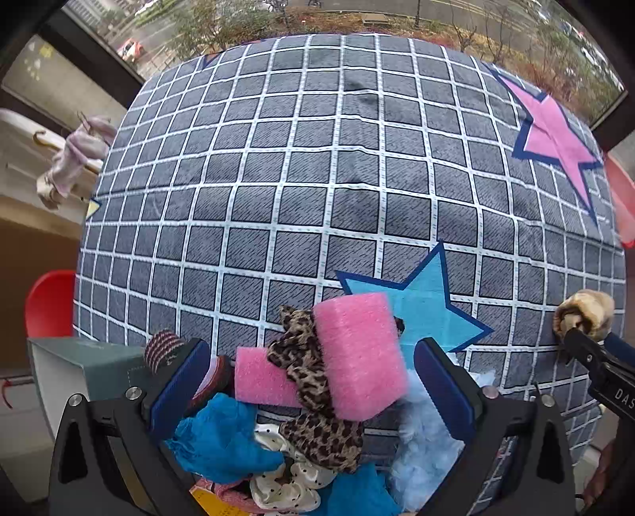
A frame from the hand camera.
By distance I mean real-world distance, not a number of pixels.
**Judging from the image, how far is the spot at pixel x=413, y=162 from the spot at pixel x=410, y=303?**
about 11.8 centimeters

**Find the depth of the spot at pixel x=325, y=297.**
about 18.3 centimeters

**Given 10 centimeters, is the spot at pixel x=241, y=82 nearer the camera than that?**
no

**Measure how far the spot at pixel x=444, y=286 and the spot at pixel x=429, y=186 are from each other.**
about 8.3 centimeters

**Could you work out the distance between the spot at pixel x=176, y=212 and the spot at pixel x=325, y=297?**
about 16.8 centimeters

